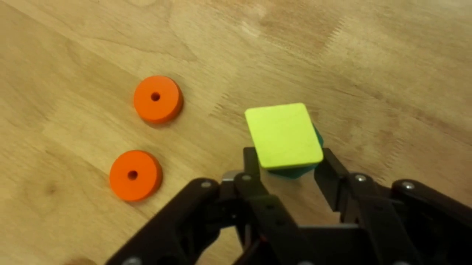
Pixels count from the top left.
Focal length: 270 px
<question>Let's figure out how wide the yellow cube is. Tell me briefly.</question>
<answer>Best guess: 3.5 cm.</answer>
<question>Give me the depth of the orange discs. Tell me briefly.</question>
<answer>I'd estimate 21.1 cm.</answer>
